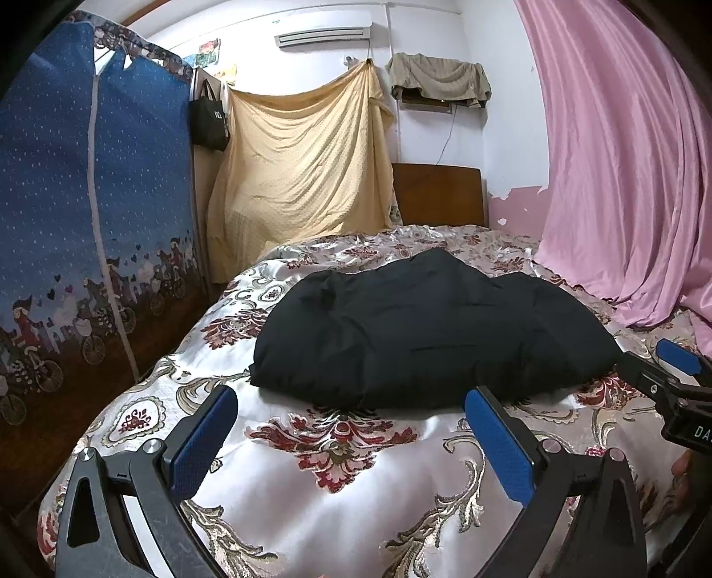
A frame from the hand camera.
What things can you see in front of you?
I can see a bed with a patterned cover, a bundle of black fabric, blue, yellow and pink hanging cloths, an air conditioner, a black bag and gripper jaws with blue pads.
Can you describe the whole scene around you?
This is a bedroom seen through a wide-angle camera, with a bed covered in a shiny white floral spread and a bundle of black fabric lying on it. A blue printed cover hangs on the left, a yellow cloth hangs at the back, and a pink curtain drapes down on the right, with an air conditioner high on the white wall. Dark gripper parts with blue pads show along the bottom and at the right edge.
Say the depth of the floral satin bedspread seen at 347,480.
15 centimetres
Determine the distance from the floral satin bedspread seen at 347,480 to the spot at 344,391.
12 centimetres
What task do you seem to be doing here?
It looks like a task of handling or folding the black fabric item on the bed, though the exact goal isn't clear from this one view.
